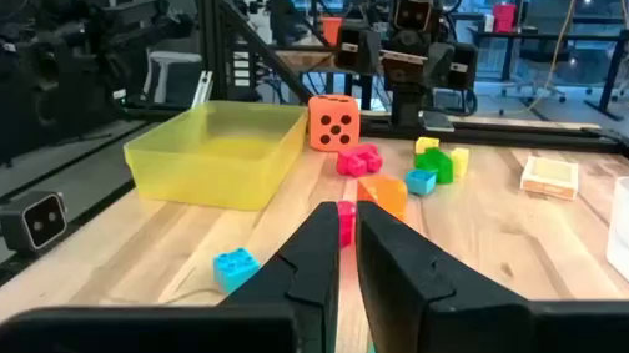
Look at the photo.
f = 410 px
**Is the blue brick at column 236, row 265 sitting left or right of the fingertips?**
Left

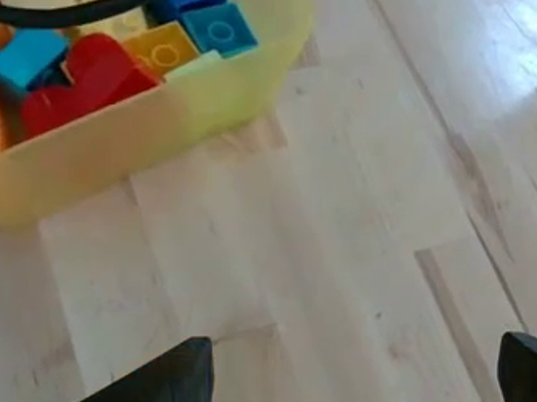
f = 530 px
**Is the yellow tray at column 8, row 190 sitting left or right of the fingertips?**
Left

